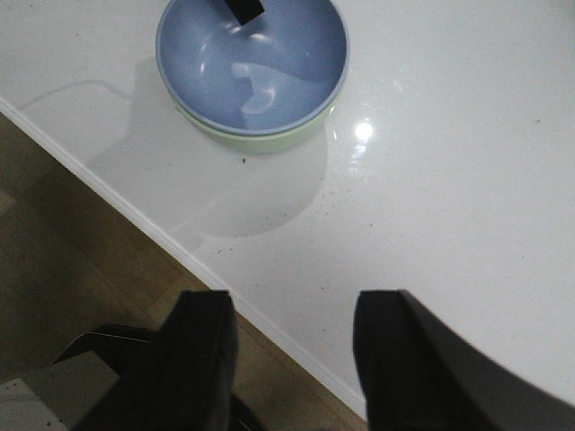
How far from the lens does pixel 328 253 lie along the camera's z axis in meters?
0.328

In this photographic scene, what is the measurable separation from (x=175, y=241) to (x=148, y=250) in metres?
0.856

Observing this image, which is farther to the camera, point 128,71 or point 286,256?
point 128,71

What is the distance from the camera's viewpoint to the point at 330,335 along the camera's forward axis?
1.003 feet

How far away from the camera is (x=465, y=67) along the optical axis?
39.1 centimetres

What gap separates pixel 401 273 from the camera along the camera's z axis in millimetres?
321

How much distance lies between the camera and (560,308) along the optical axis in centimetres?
31.0

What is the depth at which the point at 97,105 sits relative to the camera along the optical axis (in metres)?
0.384

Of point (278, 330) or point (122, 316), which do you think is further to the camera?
point (122, 316)

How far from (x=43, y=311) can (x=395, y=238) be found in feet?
3.416

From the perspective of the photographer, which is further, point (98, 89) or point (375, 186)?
point (98, 89)

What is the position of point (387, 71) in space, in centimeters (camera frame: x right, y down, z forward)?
(9.1, -11.8, 39.2)

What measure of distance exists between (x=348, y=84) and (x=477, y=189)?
0.457 ft

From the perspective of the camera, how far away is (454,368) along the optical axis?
0.251ft

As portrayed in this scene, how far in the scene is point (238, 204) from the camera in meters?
0.345

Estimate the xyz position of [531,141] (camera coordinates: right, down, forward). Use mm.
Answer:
(200, -52, 361)

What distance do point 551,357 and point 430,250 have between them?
0.336 ft

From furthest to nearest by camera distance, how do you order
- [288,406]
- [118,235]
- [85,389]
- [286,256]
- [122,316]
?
[118,235] → [122,316] → [288,406] → [85,389] → [286,256]

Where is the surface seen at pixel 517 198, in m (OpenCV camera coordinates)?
(0.178, -0.005, 0.342)

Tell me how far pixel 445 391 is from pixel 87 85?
39.9 cm

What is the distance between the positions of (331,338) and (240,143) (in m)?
0.149

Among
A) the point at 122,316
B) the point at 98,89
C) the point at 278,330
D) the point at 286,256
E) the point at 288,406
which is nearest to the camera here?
the point at 278,330

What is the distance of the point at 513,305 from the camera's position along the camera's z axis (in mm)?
311
